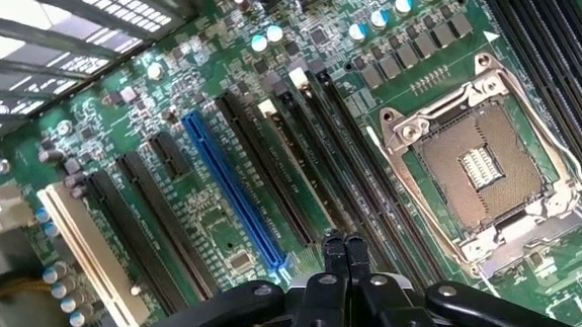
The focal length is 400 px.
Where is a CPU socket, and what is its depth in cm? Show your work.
Pixel: (477, 162)
Endpoints: (441, 97), (534, 244)
Apparent span = √((534 - 441)² + (244 - 97)²) = 174 px
Actual span ≈ 8.7 cm
Distance = focal length · actual span / apparent span = 400 · 8.7 / 174 = 20.0 cm
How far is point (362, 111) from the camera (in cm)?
20.7
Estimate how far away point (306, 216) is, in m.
0.210
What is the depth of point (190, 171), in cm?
21.2
